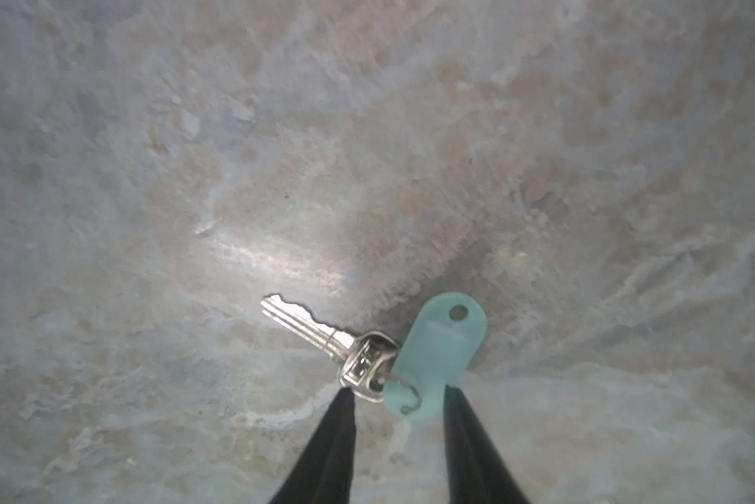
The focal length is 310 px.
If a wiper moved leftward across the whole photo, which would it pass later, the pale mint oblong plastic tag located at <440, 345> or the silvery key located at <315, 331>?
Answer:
the silvery key
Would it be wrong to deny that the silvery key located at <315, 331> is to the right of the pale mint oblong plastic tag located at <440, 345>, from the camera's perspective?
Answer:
no
